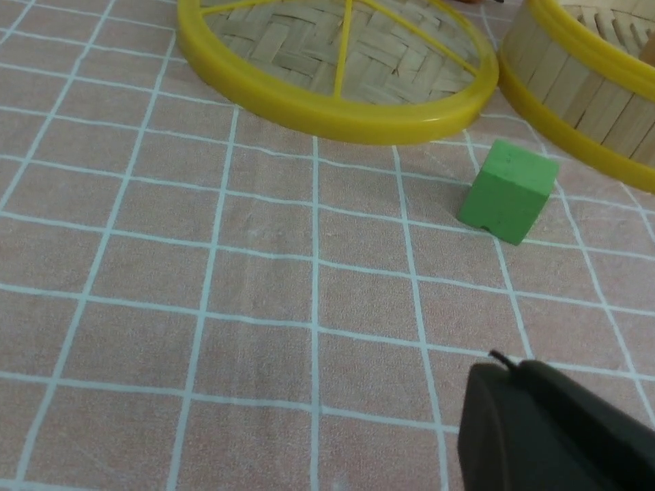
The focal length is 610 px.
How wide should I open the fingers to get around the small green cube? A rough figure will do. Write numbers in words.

three centimetres

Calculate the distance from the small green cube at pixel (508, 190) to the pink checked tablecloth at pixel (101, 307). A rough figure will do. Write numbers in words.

twenty centimetres

